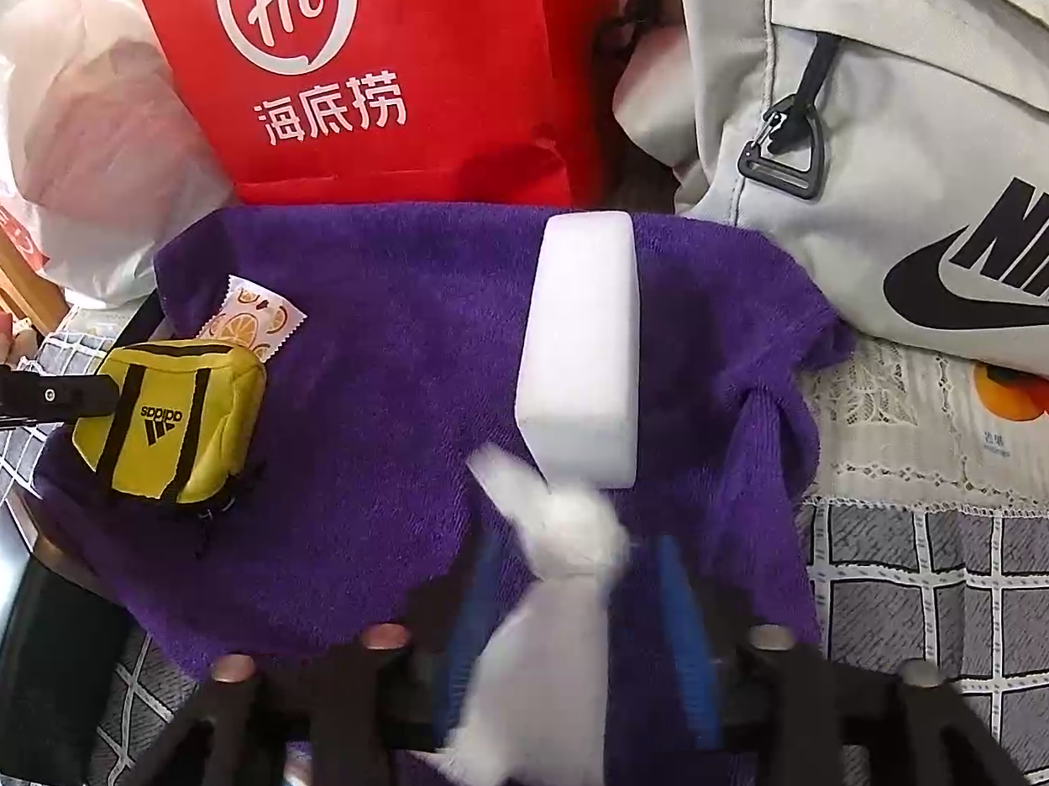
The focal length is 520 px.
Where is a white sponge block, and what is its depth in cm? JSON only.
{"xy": [584, 358], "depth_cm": 13.8}
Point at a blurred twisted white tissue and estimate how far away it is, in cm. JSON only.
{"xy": [551, 592], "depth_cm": 13.2}
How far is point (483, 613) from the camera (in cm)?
9.2
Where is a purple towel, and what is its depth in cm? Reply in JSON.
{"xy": [366, 306], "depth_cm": 23.3}
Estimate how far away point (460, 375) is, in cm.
20.3
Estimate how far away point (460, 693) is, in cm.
7.4
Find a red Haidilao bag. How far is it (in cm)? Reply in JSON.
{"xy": [398, 21], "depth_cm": 15.1}
